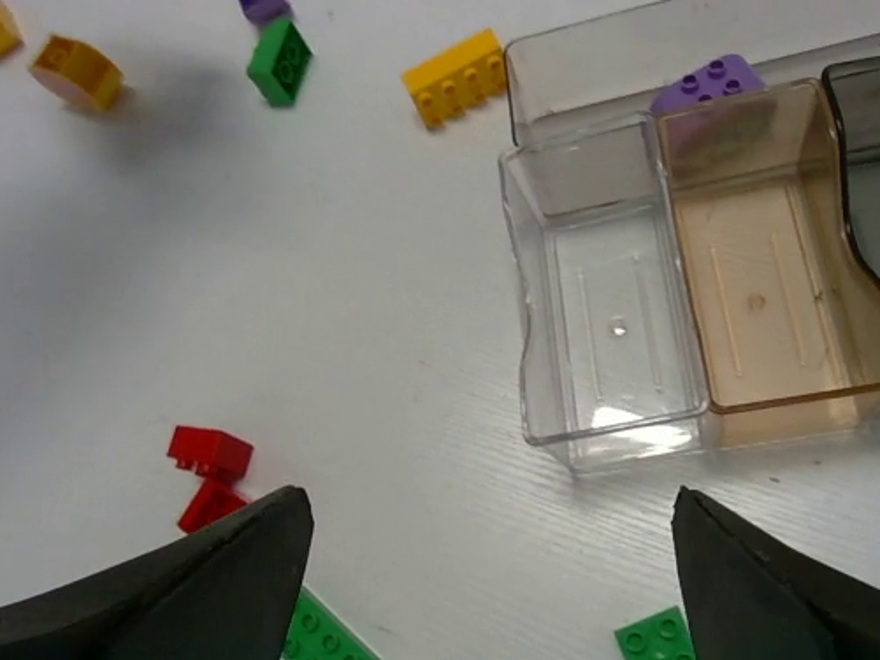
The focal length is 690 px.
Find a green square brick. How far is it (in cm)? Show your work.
Position in the image: (280, 60)
Edges: (255, 52), (304, 71)
Size in the image = sqrt((304 - 255)^2 + (71 - 52)^2) = 53 px
Physical size ≈ 3.6 cm
Distance from the camera = focal length * physical size / size in the image = 690 * 3.6 / 53 = 46.9 cm
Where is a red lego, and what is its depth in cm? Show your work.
Position in the image: (213, 453)
Edges: (173, 440), (248, 465)
Size in the image = sqrt((248 - 173)^2 + (465 - 440)^2) = 79 px
Physical size ≈ 4.2 cm
Distance from the camera = focal length * physical size / size in the image = 690 * 4.2 / 79 = 36.7 cm
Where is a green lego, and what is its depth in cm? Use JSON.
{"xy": [322, 652], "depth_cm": 35.1}
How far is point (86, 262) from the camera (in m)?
0.489
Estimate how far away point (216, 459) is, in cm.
37.9
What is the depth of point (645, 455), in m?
0.348
